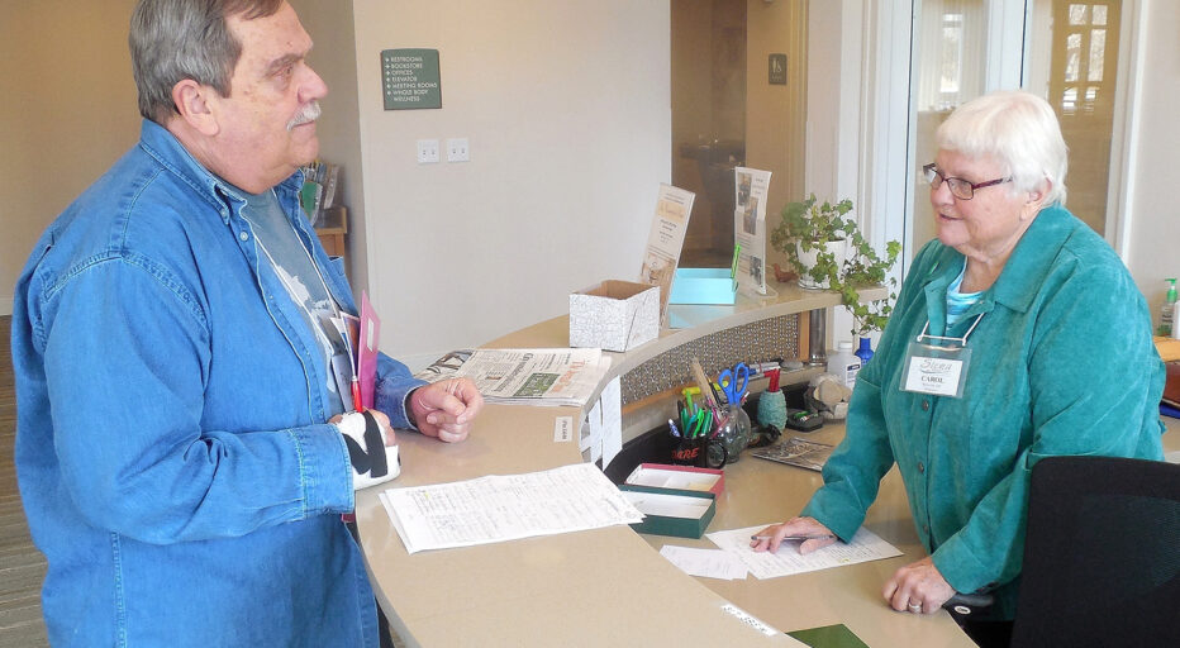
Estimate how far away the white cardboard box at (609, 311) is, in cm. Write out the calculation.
Edge pixels: (568, 315), (660, 315)
Real size parallel to the image plane ≈ 20.1 cm
Size in pixels = 660 - 568 = 92 px
Focal length ≈ 1020 px
Depth = focal length * real size / size in pixels = 1020 * 20.1 / 92 = 222.8 cm
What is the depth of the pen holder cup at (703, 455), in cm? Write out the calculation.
Edge pixels: (671, 451), (729, 455)
Real size parallel to the image plane ≈ 13.8 cm
Size in pixels = sqrt((729 - 671)^2 + (455 - 451)^2) = 58 px
Depth = focal length * real size / size in pixels = 1020 * 13.8 / 58 = 242.7 cm
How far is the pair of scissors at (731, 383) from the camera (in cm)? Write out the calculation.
Edge pixels: (738, 362), (738, 405)
Real size parallel to the image plane ≈ 10.8 cm
Size in pixels = 405 - 362 = 43 px
Depth = focal length * real size / size in pixels = 1020 * 10.8 / 43 = 256.2 cm
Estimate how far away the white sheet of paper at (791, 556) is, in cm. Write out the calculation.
Edge pixels: (706, 535), (901, 554)
Real size parallel to the image plane ≈ 36.3 cm
Size in pixels = sqrt((901 - 706)^2 + (554 - 535)^2) = 196 px
Depth = focal length * real size / size in pixels = 1020 * 36.3 / 196 = 188.9 cm
